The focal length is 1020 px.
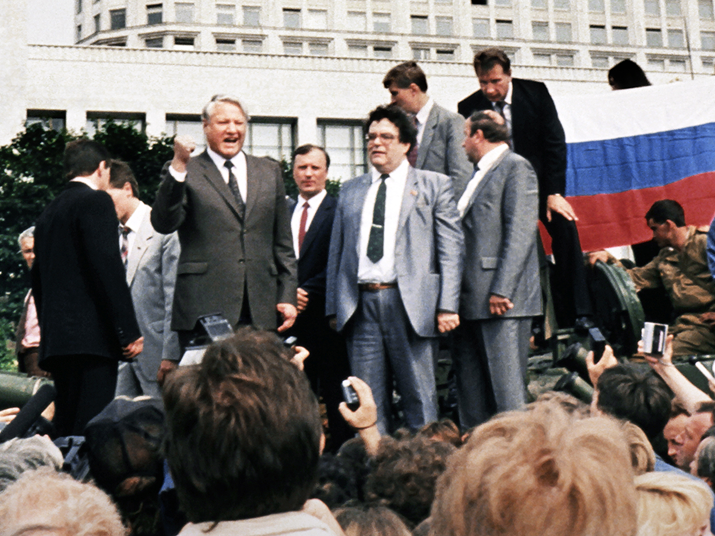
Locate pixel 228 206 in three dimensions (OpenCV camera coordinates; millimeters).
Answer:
(-662, -314, 5221)

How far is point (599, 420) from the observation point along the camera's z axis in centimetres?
177

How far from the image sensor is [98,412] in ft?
15.7

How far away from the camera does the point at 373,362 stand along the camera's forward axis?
5360mm

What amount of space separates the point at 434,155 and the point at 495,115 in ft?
1.92

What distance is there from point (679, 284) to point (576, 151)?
288cm

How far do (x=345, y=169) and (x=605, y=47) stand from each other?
38574 mm

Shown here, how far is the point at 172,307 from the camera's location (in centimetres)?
523

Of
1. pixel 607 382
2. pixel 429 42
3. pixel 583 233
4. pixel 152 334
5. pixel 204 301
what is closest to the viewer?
pixel 607 382

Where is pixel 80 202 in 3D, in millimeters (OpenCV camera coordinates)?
(-1365, -322, 5028)

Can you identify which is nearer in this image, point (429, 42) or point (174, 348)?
point (174, 348)

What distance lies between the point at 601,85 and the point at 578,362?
45081mm

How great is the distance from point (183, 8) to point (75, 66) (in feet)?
87.5

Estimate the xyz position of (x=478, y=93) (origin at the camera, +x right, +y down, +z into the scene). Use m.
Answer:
(0.83, -1.19, 6.97)

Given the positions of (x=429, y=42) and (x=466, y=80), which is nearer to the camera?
(x=466, y=80)

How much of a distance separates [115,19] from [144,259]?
2689 inches

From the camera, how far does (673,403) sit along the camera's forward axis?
442cm

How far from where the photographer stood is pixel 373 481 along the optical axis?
9.28 feet

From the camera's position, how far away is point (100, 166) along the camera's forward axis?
5.28 meters

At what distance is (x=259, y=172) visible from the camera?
538cm

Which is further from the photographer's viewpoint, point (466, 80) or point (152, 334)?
point (466, 80)

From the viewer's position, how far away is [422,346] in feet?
17.6

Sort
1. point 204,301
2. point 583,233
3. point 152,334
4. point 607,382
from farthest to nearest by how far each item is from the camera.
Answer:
point 583,233
point 152,334
point 204,301
point 607,382
